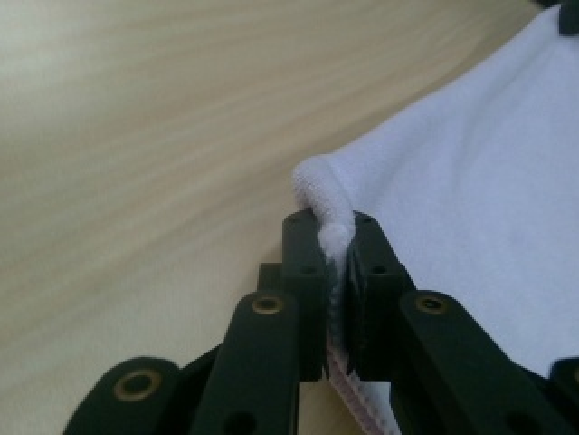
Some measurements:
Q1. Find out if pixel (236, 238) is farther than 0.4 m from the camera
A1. Nope.

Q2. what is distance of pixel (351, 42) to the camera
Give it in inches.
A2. About 10 in.

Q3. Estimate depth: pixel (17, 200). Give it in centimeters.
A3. About 13 cm.

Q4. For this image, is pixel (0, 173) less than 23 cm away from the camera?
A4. Yep.

